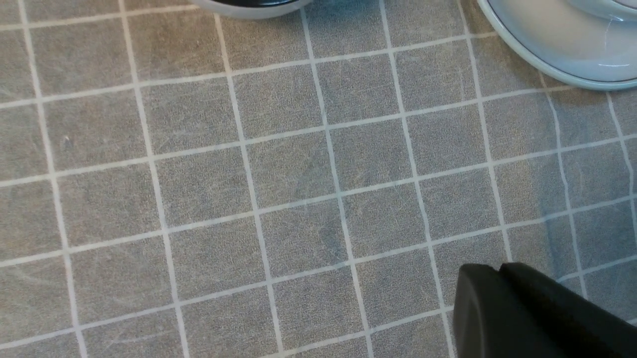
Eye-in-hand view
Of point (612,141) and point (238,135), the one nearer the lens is point (238,135).
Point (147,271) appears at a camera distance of 23.6 centimeters.
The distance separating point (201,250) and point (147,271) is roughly 2.9 centimeters.
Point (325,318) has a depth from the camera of 25.3 centimeters.
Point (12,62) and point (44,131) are 3.9 centimeters apart.
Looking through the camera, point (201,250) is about 24.2 centimeters away.
